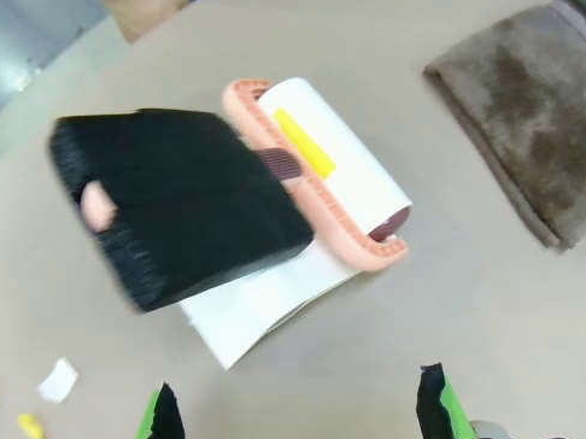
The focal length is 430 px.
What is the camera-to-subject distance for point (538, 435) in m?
0.24

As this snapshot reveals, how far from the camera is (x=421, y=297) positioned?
0.880ft

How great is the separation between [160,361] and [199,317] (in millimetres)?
44

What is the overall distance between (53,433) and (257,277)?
0.22 meters

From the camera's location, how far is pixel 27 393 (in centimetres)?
26.8

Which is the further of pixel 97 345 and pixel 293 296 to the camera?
pixel 97 345

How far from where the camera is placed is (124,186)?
0.14 meters

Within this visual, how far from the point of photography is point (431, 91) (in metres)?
0.30

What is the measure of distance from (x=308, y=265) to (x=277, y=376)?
3.89 inches

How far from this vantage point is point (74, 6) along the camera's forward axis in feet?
5.62

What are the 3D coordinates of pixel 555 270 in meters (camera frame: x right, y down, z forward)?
(0.183, 0.031, 0.266)

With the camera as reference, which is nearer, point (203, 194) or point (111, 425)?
point (203, 194)

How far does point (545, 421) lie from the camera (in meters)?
0.24

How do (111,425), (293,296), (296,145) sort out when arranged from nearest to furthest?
(293,296), (296,145), (111,425)

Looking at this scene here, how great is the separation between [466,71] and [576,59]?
0.351 feet

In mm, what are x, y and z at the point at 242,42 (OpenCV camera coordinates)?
(-38, -140, 325)

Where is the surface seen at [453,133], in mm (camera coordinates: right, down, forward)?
(115, -63, 294)

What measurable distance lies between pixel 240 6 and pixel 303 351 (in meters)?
0.28

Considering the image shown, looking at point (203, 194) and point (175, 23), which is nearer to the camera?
point (203, 194)

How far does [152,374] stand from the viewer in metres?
0.27

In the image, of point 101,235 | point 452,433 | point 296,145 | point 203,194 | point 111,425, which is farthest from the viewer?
point 111,425

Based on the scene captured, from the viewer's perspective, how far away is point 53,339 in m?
0.28

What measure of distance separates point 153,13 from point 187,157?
30.3cm
